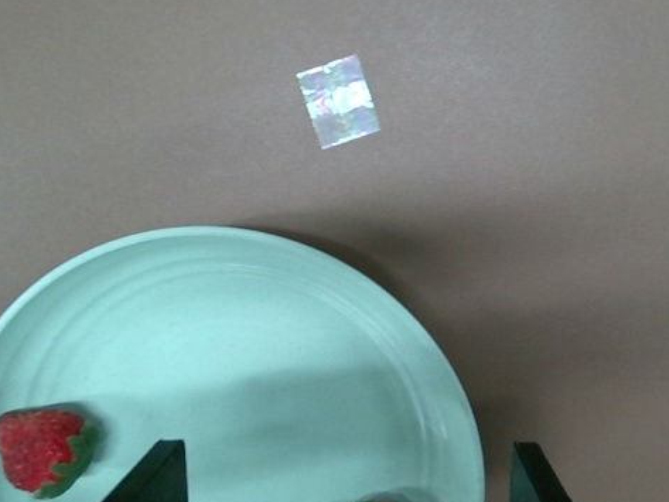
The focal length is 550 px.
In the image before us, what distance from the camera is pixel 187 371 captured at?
0.227m

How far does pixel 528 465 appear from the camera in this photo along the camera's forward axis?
5.09 inches

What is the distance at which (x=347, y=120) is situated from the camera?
20.9 centimetres

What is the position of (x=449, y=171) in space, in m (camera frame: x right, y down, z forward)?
(0.044, -0.031, 0.208)

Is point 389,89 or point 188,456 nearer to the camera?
point 389,89

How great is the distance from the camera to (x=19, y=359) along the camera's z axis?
219 millimetres

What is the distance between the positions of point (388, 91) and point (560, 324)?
115mm

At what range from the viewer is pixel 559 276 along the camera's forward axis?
21.0 centimetres

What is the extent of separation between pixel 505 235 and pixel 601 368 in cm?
6.8

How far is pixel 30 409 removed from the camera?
0.225 meters

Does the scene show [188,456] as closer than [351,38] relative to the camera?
No

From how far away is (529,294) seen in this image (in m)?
0.213

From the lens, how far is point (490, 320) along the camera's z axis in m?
0.216

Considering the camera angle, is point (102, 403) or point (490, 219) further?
point (102, 403)

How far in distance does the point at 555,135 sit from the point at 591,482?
14.6cm

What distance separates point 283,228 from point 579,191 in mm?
116

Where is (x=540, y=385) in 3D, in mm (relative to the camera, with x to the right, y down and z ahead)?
(85, 55, 218)

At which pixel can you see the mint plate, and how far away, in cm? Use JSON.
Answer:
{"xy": [268, 311], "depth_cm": 21.9}
